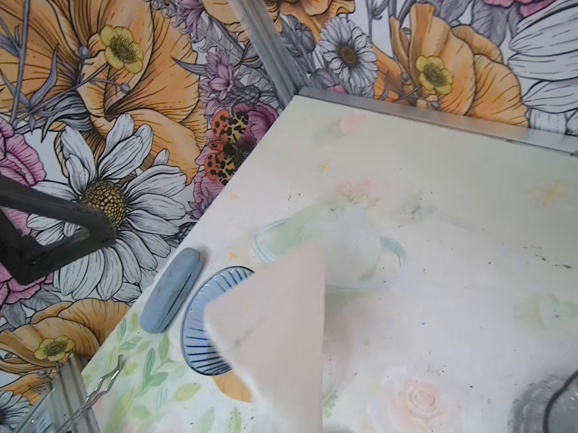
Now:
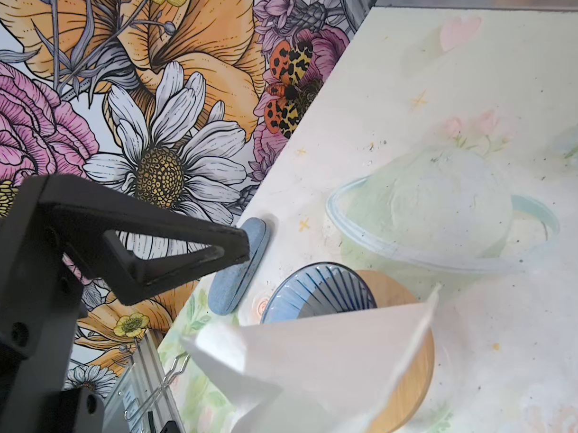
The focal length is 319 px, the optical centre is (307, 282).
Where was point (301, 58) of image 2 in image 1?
[238, 124]
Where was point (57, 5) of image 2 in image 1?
[25, 58]
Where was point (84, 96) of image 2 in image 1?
[38, 131]
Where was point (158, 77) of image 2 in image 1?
[110, 124]
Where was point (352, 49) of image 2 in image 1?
[278, 122]
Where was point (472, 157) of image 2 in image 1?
[357, 209]
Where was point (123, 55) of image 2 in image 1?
[79, 103]
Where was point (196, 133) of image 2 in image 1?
[141, 173]
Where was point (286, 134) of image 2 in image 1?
[223, 182]
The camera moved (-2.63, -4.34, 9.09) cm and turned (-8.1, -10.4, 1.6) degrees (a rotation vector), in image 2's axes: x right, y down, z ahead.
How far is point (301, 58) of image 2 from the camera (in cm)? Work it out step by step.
In image 1: (238, 124)
Lens distortion: small, but non-square pixels can throw off triangulation
Depth ~ 57.3 cm
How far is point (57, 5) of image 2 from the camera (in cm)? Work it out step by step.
In image 1: (25, 58)
Lens distortion: small, but non-square pixels can throw off triangulation
Depth ~ 38.1 cm
